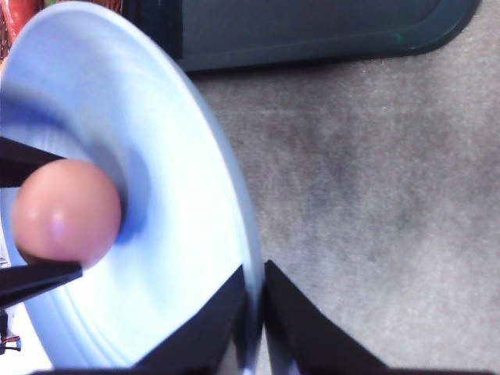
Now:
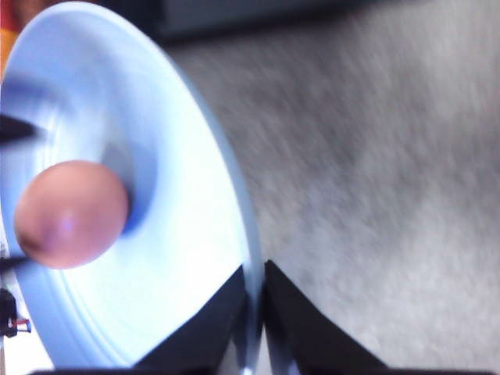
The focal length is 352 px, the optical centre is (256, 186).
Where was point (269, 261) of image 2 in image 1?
on the gripper
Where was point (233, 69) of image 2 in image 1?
[244, 105]
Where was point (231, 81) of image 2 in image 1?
[242, 115]
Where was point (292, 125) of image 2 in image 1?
[297, 158]
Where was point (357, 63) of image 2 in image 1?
[359, 107]
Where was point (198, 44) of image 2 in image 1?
[212, 80]
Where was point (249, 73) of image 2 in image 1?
[259, 109]
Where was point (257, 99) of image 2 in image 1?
[265, 133]
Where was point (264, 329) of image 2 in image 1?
on the gripper
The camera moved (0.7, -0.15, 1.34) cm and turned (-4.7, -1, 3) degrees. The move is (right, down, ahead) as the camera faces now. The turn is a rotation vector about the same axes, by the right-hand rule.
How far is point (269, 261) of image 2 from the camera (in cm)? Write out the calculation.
Match in image 1: it moves with the camera, so can't triangulate
Estimated depth ≈ 12.3 cm
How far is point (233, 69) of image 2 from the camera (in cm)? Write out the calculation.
Match in image 1: (244, 105)
Lens distortion: small
With the camera's turn undone = (244, 105) rotated by (4.7, 1, -3) degrees = (245, 75)
Parallax in x = 245 − 233 = 12 px
Pixels from centre = 245 − 256 = -11 px
Depth = (focal length × move right − pixels from centre × move ahead) ÷ parallax = (352 × 0.7 − (-11) × 1.34) ÷ 12 = (246.4 − (-14.74)) ÷ 12 = 261.14 ÷ 12 = 21.8 cm
